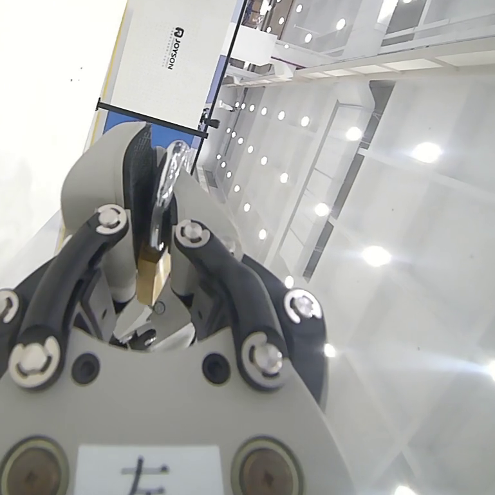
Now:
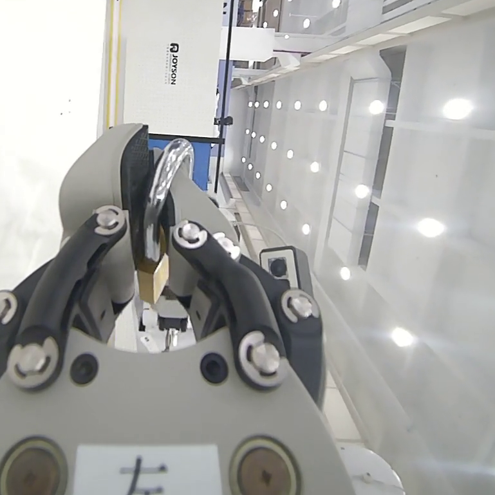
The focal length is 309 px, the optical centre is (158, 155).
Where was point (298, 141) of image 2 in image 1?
[274, 150]
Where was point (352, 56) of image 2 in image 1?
[343, 80]
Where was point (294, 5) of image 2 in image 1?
[301, 17]
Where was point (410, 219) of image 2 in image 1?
[360, 244]
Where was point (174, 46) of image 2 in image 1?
[178, 31]
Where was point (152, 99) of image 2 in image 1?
[146, 79]
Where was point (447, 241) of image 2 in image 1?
[388, 271]
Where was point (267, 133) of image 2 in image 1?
[246, 136]
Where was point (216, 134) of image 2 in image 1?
[201, 127]
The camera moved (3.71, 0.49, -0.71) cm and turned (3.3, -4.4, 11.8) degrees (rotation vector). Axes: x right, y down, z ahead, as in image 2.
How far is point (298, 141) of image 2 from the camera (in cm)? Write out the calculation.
Match in image 1: (274, 150)
Lens distortion: small
Corrected for the turn = (274, 150) rotated by (-3.3, 4.4, -11.8) degrees = (300, 141)
Parallax in x = 300 - 298 = 2 px, too small to triangulate
Depth ~ 1036.7 cm
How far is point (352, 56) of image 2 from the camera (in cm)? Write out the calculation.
Match in image 1: (343, 80)
Lens distortion: too large to triangulate
Depth ~ 888.6 cm
